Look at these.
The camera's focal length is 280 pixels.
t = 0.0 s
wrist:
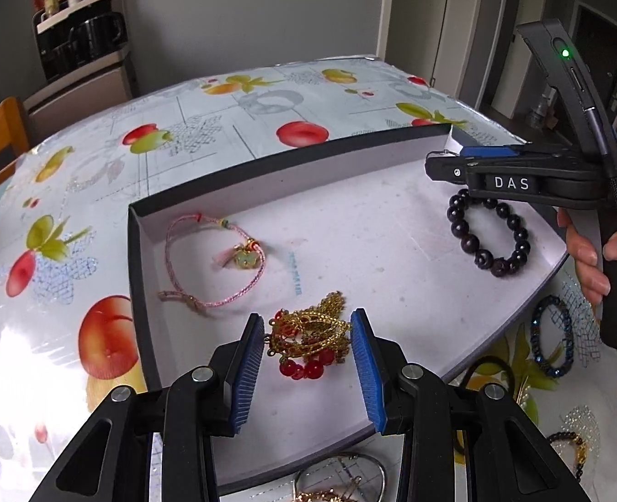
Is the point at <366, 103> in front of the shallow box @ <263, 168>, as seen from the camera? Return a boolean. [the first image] False
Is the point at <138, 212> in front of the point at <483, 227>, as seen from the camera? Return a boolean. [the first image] True
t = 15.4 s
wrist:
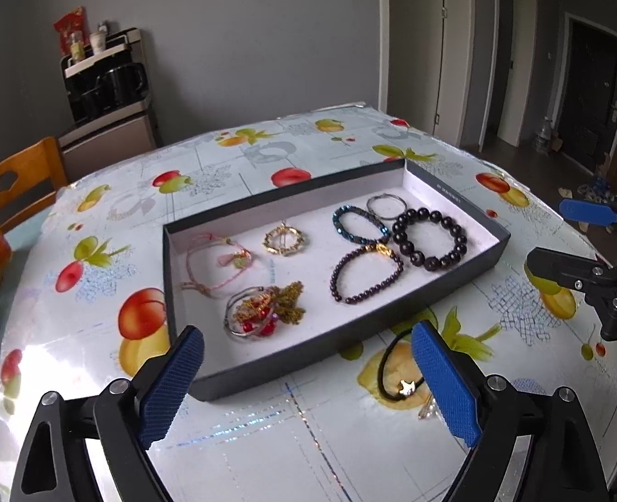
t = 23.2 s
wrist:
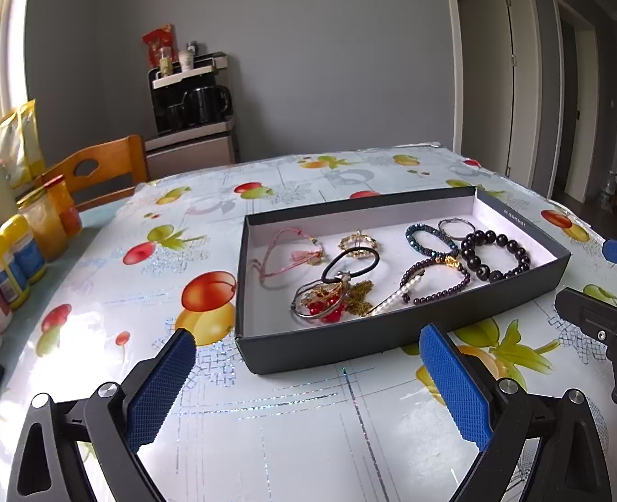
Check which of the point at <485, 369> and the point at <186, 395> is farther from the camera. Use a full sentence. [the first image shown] Out of the point at <485, 369> and the point at <186, 395>, the one further from the camera is the point at <485, 369>.
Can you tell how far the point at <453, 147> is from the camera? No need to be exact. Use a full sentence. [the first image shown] Looking through the camera, the point at <453, 147> is about 0.25 metres away.
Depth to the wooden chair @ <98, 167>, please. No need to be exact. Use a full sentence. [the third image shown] The wooden chair @ <98, 167> appears at a camera distance of 0.60 metres.
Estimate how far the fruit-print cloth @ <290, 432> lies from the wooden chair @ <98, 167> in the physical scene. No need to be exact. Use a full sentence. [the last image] The distance of the wooden chair @ <98, 167> from the fruit-print cloth @ <290, 432> is about 0.81 metres.
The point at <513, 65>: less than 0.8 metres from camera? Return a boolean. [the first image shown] False
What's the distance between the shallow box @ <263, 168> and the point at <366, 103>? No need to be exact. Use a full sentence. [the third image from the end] Going straight from the shallow box @ <263, 168> to the point at <366, 103> covers 0.24 metres.
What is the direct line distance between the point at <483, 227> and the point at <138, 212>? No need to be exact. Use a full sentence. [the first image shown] The segment joining the point at <483, 227> and the point at <138, 212> has a length of 0.26 metres.
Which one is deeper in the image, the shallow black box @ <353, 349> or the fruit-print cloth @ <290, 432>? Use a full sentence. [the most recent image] Of the fruit-print cloth @ <290, 432> and the shallow black box @ <353, 349>, the camera is farther from the shallow black box.
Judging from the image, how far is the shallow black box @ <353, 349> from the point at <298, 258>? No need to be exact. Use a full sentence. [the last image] Between the shallow black box @ <353, 349> and the point at <298, 258>, the distance is 0.13 metres.
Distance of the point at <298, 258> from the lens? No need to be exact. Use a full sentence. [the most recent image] By my estimate, the point at <298, 258> is 0.28 metres from the camera.
